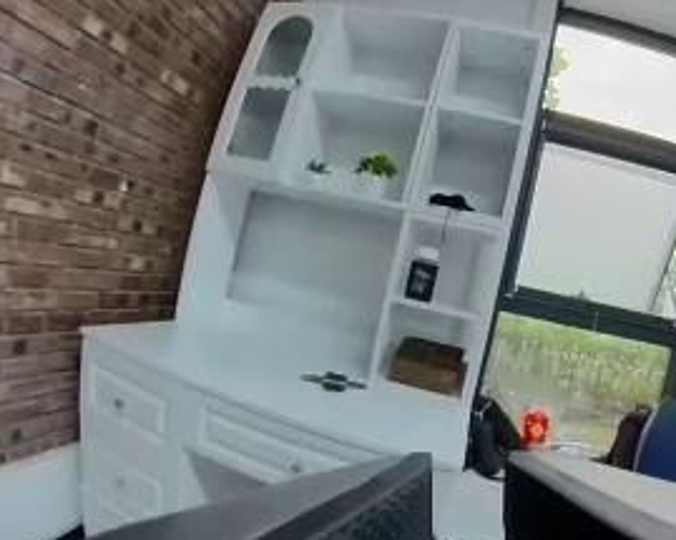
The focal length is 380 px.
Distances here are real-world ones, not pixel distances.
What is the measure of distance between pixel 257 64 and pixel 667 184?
5.920ft

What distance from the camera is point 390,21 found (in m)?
1.126

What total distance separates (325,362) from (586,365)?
1130 millimetres

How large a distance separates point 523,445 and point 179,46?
1.913m

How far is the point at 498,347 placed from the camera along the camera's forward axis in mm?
1519

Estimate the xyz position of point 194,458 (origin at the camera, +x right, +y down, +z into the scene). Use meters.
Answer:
(-0.351, 0.428, 0.865)

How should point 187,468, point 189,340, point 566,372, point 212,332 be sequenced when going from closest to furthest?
point 187,468 → point 189,340 → point 212,332 → point 566,372

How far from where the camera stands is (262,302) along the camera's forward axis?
1507 mm

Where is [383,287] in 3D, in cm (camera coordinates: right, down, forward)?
(15.6, 6.2, 134.7)

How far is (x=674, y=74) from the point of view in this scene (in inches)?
49.06

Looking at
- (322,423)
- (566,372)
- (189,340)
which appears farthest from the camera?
(566,372)

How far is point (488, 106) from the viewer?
3.898 feet

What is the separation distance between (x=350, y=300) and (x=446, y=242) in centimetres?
40.1

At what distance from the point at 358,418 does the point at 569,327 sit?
3.717 feet

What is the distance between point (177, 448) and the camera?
0.854m

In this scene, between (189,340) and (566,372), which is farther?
(566,372)

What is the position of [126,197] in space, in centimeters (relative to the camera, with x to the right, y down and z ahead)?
(-65.2, -21.5, 116.9)

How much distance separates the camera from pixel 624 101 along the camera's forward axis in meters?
1.342

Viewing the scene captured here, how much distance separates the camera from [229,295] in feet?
5.108

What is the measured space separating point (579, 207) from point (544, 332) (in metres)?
0.602

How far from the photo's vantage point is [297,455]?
2.421 ft

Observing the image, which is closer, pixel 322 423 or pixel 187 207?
pixel 322 423

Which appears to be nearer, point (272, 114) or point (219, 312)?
point (272, 114)
